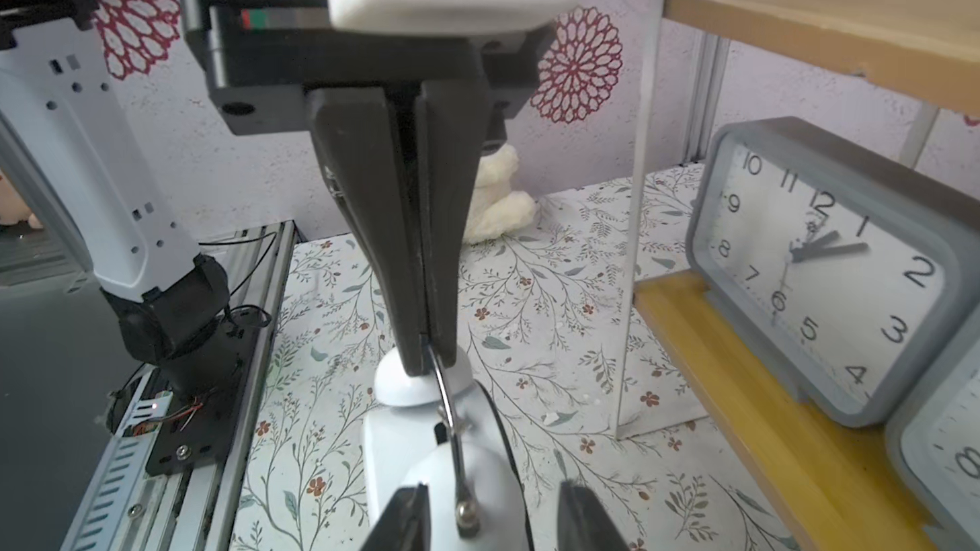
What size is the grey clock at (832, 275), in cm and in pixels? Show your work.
Actual span ~ 14.7 cm
Edge pixels: (693, 211), (954, 332)
Span in pixels = sqrt((954 - 693)**2 + (332 - 211)**2) = 288 px
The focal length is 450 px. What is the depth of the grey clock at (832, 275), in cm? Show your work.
Depth = focal length * actual span / span in pixels = 450 * 14.7 / 288 = 23.0 cm
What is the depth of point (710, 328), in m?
0.283
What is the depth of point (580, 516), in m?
0.085
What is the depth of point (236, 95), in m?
0.108
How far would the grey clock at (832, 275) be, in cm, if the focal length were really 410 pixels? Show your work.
Depth = focal length * actual span / span in pixels = 410 * 14.7 / 288 = 20.9 cm
